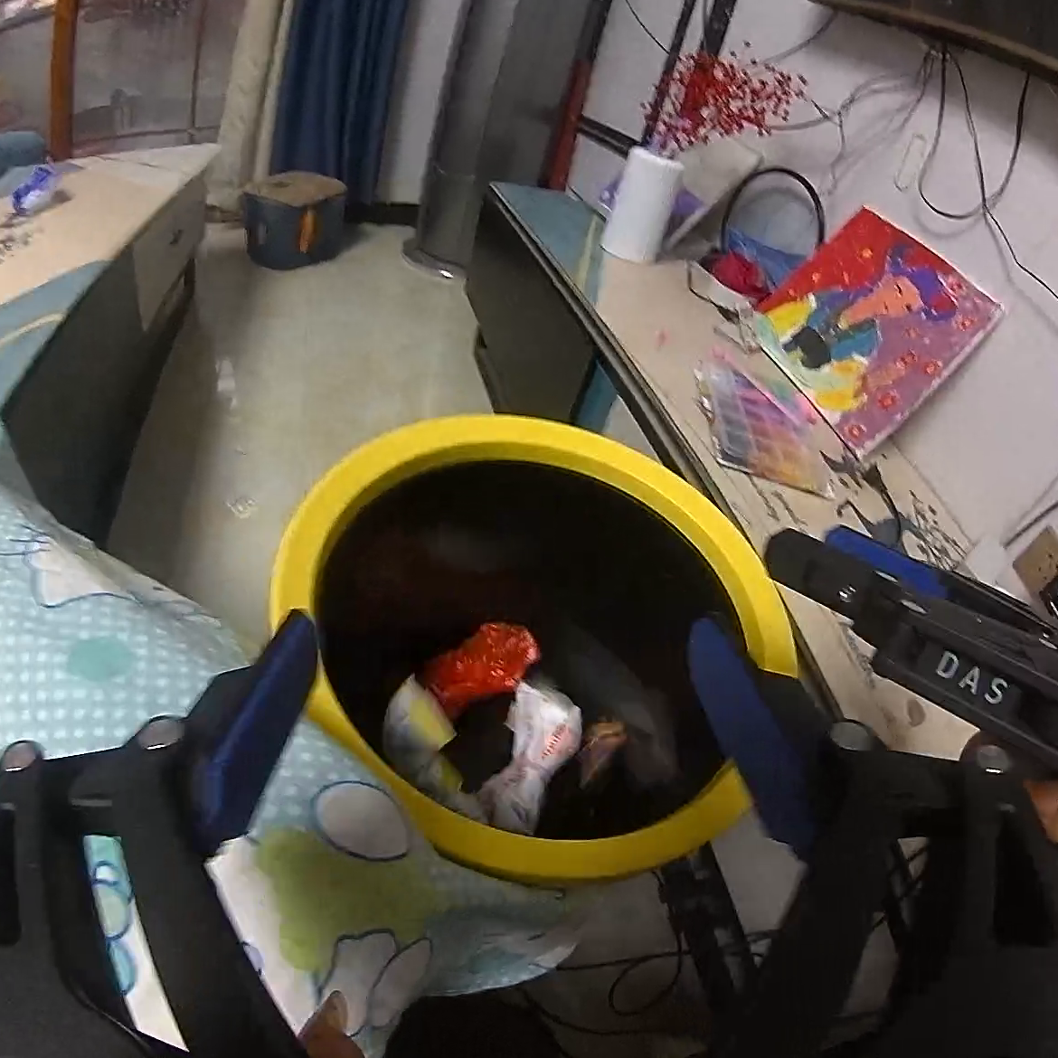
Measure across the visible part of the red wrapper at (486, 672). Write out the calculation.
Real size ≈ 5.4 cm
Opposite edges: (464, 641), (502, 694)
Size in the image = √((502 − 464)² + (694 − 641)²) = 65 px
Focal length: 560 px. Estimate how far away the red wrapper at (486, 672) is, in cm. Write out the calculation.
Distance from the camera = focal length × real size / size in the image = 560 × 5.4 / 65 = 46.5 cm
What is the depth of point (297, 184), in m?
1.46
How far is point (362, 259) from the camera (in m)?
1.65
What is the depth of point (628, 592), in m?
0.38
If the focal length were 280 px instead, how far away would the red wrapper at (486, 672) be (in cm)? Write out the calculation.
Distance from the camera = focal length × real size / size in the image = 280 × 5.4 / 65 = 23.3 cm
